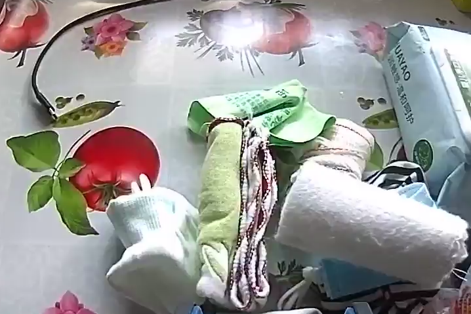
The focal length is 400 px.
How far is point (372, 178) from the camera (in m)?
0.274
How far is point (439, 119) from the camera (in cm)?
25.8
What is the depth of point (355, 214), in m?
0.213
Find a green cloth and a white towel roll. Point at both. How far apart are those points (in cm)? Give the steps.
Green cloth: pixel (219, 177), depth ≈ 22.5 cm
White towel roll: pixel (339, 216), depth ≈ 21.4 cm
Gap in the image plane ≈ 6.9 cm
Depth gap = 22.5 - 21.4 = 1.1 cm
Distance = √(gap in the image plane² + depth gap²) = √(6.9² + 1.1²) = 7.0 cm
